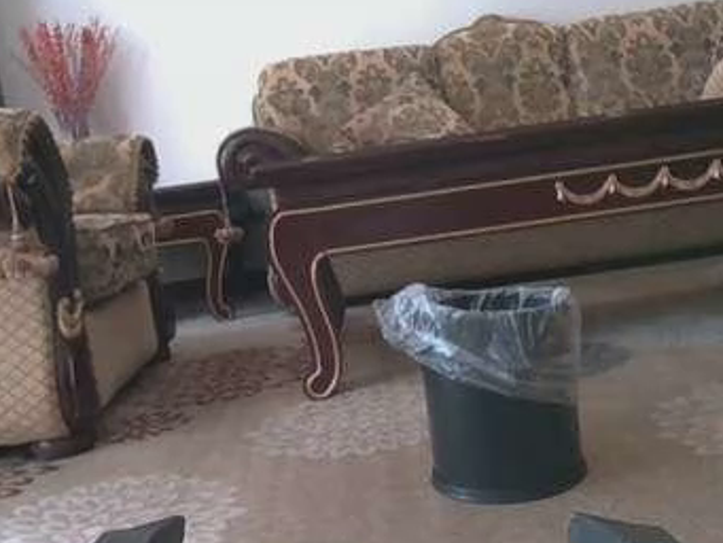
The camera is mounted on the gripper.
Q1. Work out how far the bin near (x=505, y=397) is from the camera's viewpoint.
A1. approx. 43.9in

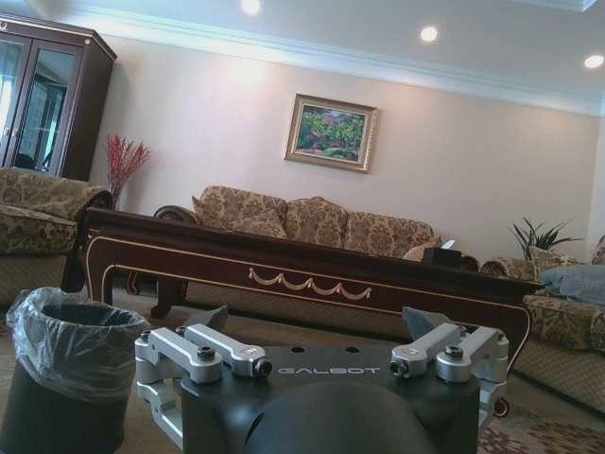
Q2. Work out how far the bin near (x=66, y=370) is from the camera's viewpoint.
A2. approx. 25.9in

